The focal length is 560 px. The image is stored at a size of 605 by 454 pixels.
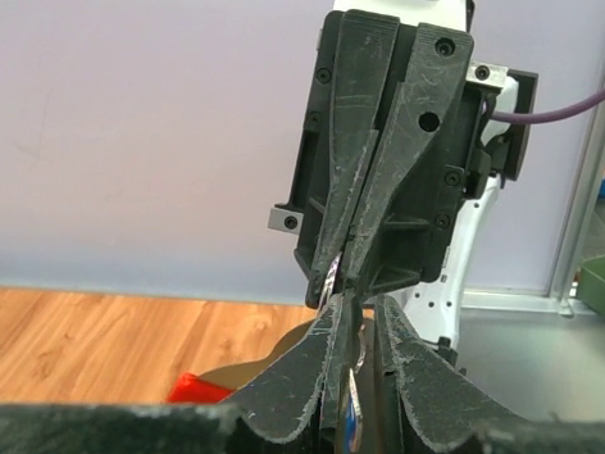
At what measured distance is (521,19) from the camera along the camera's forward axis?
27.47 inches

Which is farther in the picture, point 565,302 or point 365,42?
point 565,302

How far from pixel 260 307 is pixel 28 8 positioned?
510mm

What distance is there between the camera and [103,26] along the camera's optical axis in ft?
2.52

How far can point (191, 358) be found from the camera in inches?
30.06

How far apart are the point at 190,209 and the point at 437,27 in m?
0.72

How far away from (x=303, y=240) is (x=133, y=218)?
720 millimetres

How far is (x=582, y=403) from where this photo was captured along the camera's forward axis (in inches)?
26.25

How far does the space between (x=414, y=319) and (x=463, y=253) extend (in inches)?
3.36

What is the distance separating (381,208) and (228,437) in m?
0.14

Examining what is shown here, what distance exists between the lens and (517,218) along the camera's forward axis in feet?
2.68

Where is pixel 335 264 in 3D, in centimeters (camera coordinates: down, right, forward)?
(1.1, 1.0, 16.3)

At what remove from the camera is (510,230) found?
32.64 inches

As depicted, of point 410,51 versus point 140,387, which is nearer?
point 410,51

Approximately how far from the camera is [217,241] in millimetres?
910

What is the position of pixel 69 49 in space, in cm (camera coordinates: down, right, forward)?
(-23.9, -31.0, 78.9)

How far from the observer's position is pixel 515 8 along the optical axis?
0.69 meters

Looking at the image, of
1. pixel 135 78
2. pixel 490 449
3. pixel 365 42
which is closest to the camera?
pixel 490 449

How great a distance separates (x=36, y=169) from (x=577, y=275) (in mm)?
860

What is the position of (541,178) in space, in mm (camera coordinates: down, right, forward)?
(-71, 352, 782)

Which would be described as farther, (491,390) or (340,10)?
(491,390)

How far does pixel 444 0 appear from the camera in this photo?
0.745 feet

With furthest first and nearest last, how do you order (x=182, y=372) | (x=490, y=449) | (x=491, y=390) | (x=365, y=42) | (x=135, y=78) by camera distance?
(x=135, y=78)
(x=182, y=372)
(x=491, y=390)
(x=365, y=42)
(x=490, y=449)
